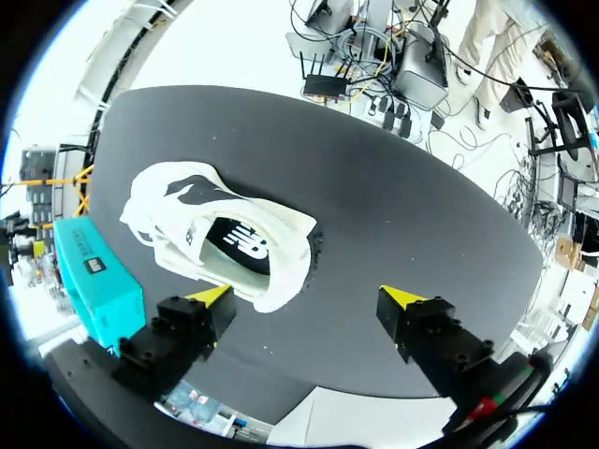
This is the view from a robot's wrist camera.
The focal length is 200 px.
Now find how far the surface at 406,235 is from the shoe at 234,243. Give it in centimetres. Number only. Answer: 20
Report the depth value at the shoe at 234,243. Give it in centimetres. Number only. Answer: 21
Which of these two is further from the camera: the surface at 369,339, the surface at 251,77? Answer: surface at 251,77
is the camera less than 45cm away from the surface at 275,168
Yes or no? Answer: Yes.
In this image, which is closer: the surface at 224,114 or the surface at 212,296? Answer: surface at 212,296
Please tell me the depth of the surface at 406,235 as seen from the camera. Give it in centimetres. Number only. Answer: 21
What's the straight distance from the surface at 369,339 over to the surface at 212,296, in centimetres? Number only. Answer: 25
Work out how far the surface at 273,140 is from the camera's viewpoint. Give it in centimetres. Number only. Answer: 22
